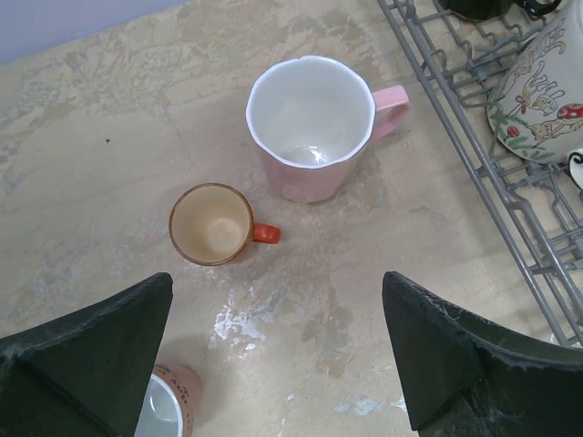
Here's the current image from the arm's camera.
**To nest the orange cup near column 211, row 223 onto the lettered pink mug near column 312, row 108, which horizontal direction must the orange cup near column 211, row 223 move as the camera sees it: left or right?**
right

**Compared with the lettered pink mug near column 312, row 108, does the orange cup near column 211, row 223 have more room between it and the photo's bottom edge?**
no

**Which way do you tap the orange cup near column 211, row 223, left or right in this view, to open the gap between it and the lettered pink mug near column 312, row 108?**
left

